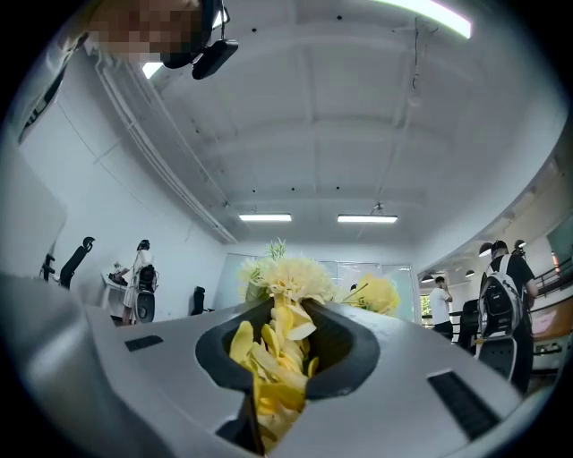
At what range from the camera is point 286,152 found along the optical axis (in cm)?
271.9

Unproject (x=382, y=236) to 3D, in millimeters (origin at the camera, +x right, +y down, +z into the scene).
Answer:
(2887, 188, 3737)

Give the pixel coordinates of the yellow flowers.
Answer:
(289, 278)

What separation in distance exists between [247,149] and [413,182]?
4.12 metres

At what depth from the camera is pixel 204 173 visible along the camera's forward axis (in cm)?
301.7

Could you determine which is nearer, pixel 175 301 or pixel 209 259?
pixel 175 301

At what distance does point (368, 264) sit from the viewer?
344.1 centimetres

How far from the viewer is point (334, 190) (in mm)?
3432

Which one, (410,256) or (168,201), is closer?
(168,201)

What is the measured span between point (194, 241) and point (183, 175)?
5.763 ft

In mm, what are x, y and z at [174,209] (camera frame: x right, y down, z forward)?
(-2827, -510, 2724)

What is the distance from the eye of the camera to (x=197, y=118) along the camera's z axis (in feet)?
6.76

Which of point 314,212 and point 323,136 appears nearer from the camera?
point 323,136

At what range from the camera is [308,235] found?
4.22 m

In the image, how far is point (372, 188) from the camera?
10.257 feet

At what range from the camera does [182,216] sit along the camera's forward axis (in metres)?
2.96

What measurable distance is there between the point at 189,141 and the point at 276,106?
7.408 ft

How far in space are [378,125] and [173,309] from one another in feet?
19.76
